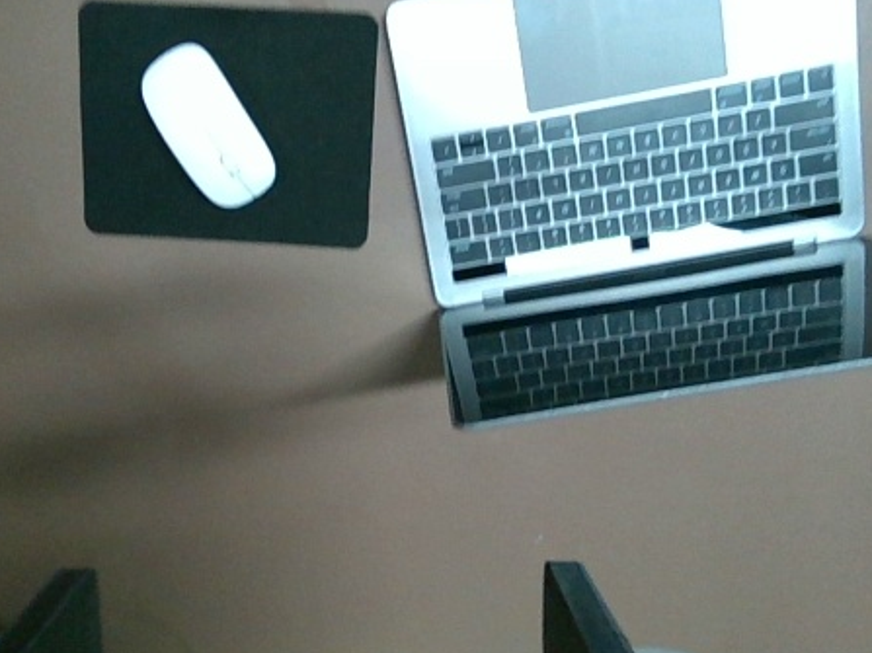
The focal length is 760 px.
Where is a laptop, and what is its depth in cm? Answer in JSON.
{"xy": [642, 117], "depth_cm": 50.9}
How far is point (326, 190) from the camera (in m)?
0.536
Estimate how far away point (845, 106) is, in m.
0.502
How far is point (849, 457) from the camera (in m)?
0.566
